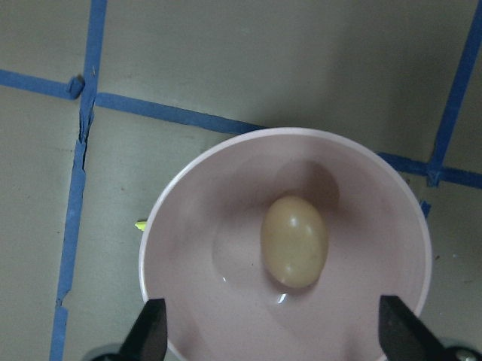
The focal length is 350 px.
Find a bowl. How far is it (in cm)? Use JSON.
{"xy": [230, 312], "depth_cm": 23.4}
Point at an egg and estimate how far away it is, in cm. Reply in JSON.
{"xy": [294, 229], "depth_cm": 21.2}
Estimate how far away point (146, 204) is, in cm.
24.6
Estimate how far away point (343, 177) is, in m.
0.21
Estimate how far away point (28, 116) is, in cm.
23.4
